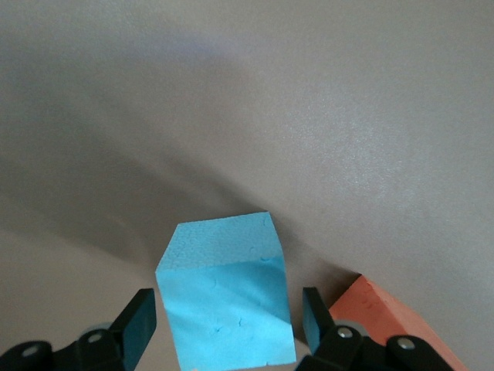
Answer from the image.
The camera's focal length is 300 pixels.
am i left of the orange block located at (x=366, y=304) yes
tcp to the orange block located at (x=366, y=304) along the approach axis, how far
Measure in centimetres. approx. 1.7 cm
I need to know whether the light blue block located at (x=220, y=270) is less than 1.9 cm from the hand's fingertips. no
